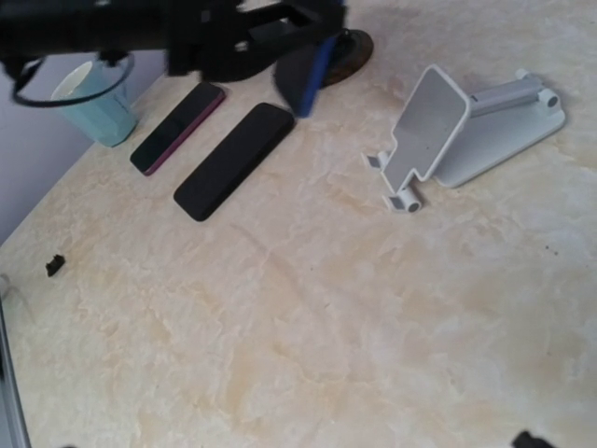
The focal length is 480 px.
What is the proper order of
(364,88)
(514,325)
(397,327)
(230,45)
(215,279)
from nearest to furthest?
(230,45), (514,325), (397,327), (215,279), (364,88)

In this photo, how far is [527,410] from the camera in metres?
0.234

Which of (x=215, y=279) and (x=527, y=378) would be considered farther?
(x=215, y=279)

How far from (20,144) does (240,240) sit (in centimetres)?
50.1

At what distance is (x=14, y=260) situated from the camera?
0.646 metres

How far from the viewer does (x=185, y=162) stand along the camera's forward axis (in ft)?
1.801

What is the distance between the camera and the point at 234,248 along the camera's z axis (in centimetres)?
42.2

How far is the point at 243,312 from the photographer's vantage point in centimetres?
37.5

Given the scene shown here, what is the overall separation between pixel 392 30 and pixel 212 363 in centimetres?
39.3

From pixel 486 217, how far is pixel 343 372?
0.144m

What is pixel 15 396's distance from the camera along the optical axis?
0.461 metres

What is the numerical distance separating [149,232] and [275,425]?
10.83 inches

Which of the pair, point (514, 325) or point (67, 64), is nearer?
point (514, 325)

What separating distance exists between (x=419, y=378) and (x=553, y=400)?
0.080 metres

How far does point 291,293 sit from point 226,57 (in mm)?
188

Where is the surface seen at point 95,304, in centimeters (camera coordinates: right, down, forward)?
(-21.0, 8.5, 47.9)

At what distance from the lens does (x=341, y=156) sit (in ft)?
1.385

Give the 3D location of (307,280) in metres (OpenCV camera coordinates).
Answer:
(0.010, 0.043, 0.362)

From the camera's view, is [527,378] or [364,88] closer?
[527,378]

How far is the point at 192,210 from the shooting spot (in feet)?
1.558

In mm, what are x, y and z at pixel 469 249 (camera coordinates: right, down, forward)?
(118, 17, 309)

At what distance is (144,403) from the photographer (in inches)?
14.55

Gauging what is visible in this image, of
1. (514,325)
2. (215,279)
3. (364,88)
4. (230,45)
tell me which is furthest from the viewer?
(364,88)
